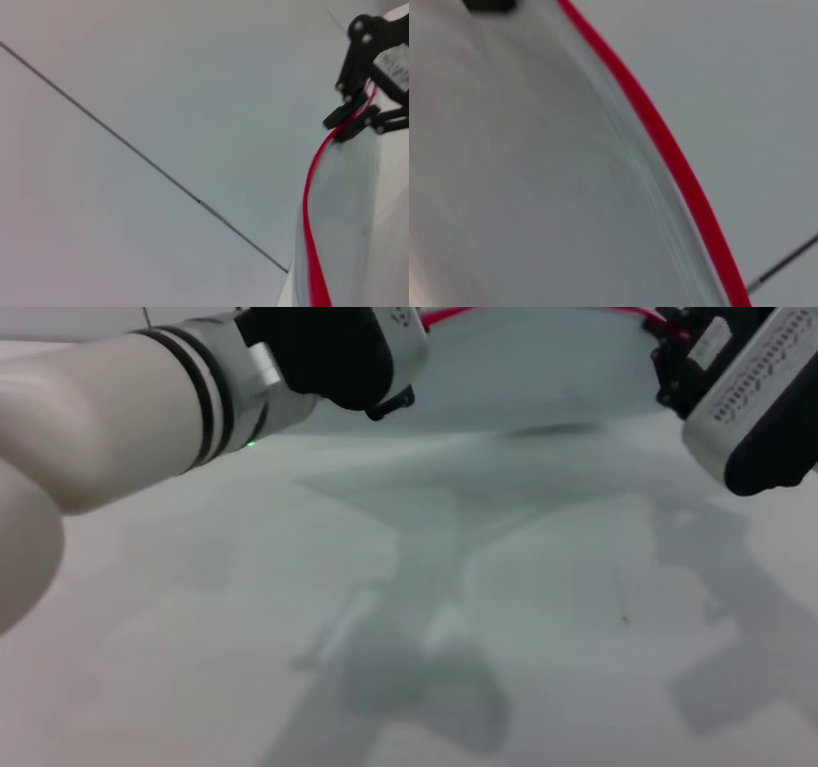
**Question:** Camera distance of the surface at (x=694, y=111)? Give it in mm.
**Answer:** 338

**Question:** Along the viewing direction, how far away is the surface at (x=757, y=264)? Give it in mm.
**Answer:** 314

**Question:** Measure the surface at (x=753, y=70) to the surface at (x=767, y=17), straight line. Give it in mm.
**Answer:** 34

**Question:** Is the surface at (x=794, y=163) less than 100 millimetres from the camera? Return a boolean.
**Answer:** False

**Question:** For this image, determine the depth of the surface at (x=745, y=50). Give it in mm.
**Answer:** 326

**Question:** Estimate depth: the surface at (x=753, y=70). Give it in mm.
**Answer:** 323

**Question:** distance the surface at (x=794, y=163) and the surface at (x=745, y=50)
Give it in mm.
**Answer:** 79

